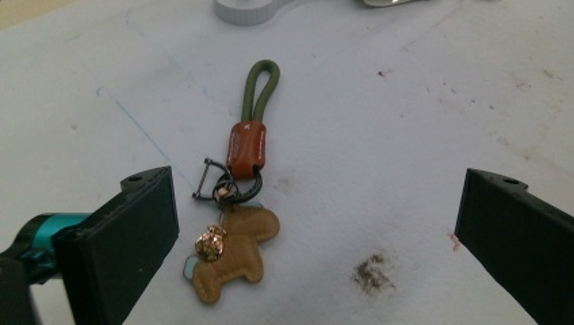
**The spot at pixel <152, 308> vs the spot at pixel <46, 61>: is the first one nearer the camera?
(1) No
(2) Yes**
(2) Yes

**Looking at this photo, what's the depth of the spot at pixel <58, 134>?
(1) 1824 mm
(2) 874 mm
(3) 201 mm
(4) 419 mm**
(3) 201 mm

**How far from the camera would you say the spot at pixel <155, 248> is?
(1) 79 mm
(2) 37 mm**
(1) 79 mm

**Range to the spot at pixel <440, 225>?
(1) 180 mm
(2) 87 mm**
(1) 180 mm

